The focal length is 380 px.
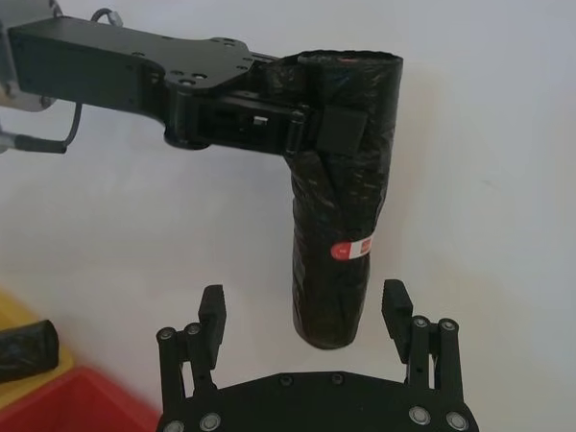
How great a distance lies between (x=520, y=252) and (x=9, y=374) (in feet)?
1.37

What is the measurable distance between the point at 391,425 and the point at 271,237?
0.21m

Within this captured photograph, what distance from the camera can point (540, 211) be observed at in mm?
216

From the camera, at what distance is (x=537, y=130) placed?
8.08 inches

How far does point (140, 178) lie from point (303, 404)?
295 millimetres

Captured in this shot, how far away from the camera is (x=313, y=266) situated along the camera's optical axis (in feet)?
0.60

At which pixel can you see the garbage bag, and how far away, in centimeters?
[344,232], 17.0 centimeters

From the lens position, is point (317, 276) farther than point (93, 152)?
No

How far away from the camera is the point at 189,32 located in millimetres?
288

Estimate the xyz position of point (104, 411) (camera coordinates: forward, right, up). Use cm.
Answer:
(36.3, -17.7, -18.9)

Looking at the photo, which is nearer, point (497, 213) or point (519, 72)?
point (519, 72)

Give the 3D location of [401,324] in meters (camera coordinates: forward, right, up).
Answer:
(0.154, 0.046, -0.044)

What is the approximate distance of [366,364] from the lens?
27.6 centimetres

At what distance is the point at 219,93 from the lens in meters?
0.15

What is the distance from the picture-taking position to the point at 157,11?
295 mm

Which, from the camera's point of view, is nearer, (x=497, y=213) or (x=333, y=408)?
(x=333, y=408)

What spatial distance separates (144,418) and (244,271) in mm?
179

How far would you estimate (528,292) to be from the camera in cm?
22.6
